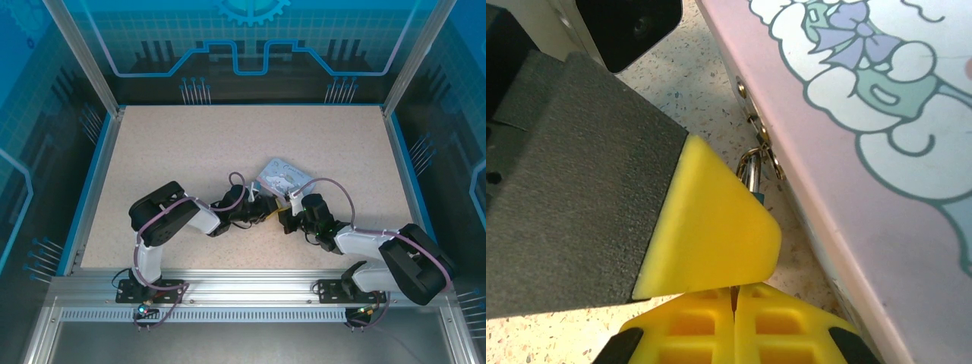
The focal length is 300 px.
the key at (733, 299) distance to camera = 7.7 centimeters.
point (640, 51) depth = 12.0 centimeters.
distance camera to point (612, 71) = 11.8 centimeters.
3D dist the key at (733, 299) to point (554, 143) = 5.5 centimeters.
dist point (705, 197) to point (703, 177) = 0.4 centimeters.
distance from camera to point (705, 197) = 6.2 centimeters.
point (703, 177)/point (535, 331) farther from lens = Point (535, 331).
